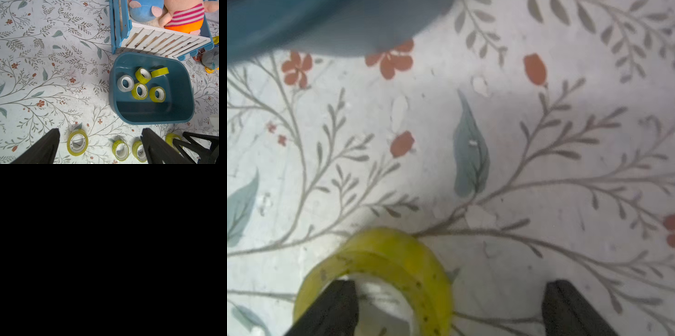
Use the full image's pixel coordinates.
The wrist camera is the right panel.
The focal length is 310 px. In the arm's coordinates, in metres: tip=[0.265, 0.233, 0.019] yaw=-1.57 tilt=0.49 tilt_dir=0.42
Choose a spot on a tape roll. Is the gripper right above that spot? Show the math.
Tape roll: pixel (393, 250)
Where the gripper would land: (450, 299)
Error right in the image: about -0.018 m
Error up in the image: about 0.013 m
Image right, in the arm's axes = (cos(yaw), sin(yaw)) = (cos(-1.57), sin(-1.57)) = (0.001, -1.000)
Image up, in the arm's axes = (-sin(yaw), cos(yaw)) = (1.000, 0.001)
Move = error right * image right + error up * image up = -0.018 * (0.001, -1.000) + 0.013 * (1.000, 0.001) = (0.013, 0.018) m
Target = tip + move = (0.265, 0.233) + (0.013, 0.018) = (0.278, 0.251) m
Length of the move = sqrt(0.013^2 + 0.018^2) = 0.022 m
Lined up (within 0.02 m)? 0.022 >= 0.02, so no
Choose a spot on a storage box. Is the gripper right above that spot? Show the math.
Storage box: pixel (297, 10)
Where the gripper would land: (450, 299)
Error right in the image: about -0.007 m
Error up in the image: about 0.064 m
Image right, in the arm's axes = (cos(yaw), sin(yaw)) = (cos(-1.57), sin(-1.57)) = (0.001, -1.000)
Image up, in the arm's axes = (-sin(yaw), cos(yaw)) = (1.000, 0.001)
Move = error right * image right + error up * image up = -0.007 * (0.001, -1.000) + 0.064 * (1.000, 0.001) = (0.064, 0.007) m
Target = tip + move = (0.265, 0.233) + (0.064, 0.007) = (0.329, 0.240) m
Length of the move = sqrt(0.064^2 + 0.007^2) = 0.064 m
Lined up (within 0.02 m)? 0.064 >= 0.02, so no
